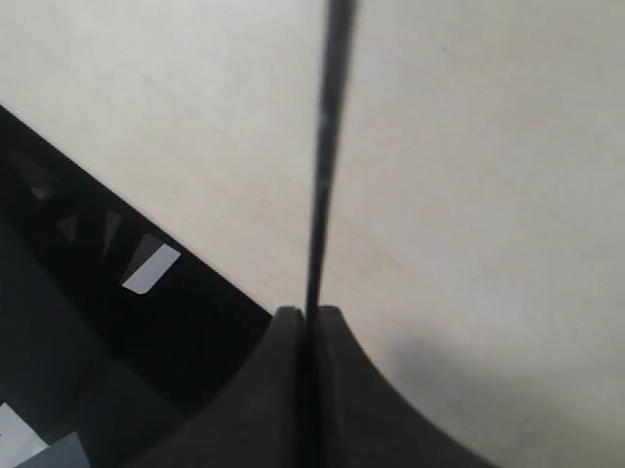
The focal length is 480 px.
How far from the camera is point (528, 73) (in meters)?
0.117

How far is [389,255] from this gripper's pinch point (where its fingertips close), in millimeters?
36

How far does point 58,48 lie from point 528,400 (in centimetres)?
18.4

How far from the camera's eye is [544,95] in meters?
0.117

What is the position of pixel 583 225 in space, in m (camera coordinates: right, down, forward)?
(0.067, 0.003, 0.120)

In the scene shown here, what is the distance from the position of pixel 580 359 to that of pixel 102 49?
169 mm

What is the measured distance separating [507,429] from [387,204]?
2.89 inches

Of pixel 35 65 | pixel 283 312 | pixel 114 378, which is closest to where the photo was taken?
pixel 283 312

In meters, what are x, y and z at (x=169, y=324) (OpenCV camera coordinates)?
(-0.094, 0.074, 0.322)

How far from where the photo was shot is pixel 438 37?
0.401 ft

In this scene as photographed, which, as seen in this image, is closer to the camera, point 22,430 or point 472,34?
point 472,34

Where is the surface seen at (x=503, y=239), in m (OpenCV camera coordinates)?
(0.051, 0.007, 0.128)

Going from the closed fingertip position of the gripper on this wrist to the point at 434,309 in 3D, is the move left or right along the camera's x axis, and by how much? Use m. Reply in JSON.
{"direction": "right", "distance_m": 0.036}

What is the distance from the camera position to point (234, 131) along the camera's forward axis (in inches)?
5.83

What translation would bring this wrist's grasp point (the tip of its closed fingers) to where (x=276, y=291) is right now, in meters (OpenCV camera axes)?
(-0.011, -0.007, 0.036)

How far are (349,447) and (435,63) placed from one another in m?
0.096

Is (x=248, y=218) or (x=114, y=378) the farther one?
(x=114, y=378)

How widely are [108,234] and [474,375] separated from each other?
0.775 feet

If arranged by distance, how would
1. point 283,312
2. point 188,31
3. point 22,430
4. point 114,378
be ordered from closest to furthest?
point 283,312 → point 188,31 → point 114,378 → point 22,430

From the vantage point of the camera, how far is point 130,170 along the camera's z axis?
16.6 cm

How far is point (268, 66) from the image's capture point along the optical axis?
14.0cm

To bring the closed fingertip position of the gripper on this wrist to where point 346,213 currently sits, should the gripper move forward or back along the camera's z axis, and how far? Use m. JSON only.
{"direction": "forward", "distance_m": 0.021}

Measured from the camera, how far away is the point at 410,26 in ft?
0.406

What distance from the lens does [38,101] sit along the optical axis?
0.173 meters

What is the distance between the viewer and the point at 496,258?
0.130 m
